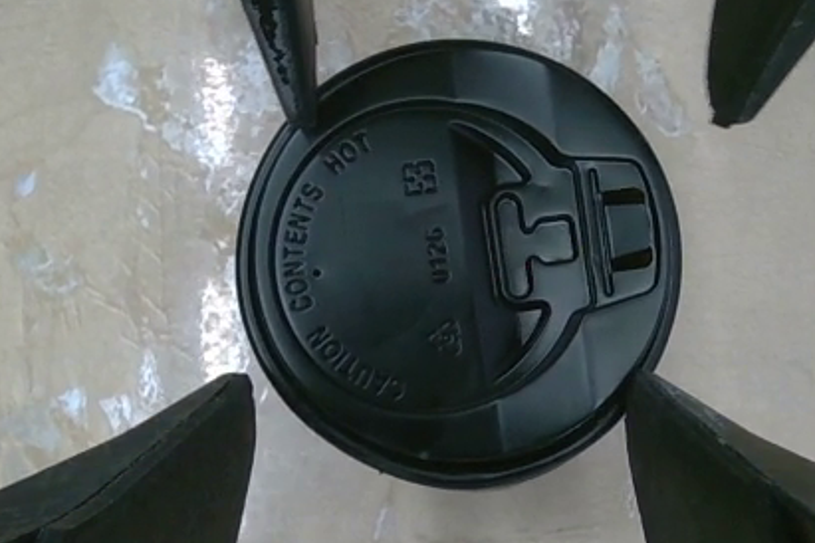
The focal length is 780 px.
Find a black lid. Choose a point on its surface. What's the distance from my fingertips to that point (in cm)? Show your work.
Where the fingertips would meet: at (438, 391), depth ≈ 14.9 cm
Black lid: at (459, 254), depth ≈ 14.8 cm
Ahead = object depth - fingertip depth = 14.8 - 14.9 = -0.1 cm
Right of the fingertips ≈ 0.4 cm
Down from the fingertips ≈ -2.6 cm
Total distance = sqrt(ahead^2 + right^2 + down^2) = sqrt((-0.1)^2 + 0.4^2 + (-2.6)^2) = 2.6 cm
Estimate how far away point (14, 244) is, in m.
0.267
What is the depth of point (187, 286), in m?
0.266
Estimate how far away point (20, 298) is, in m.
0.266
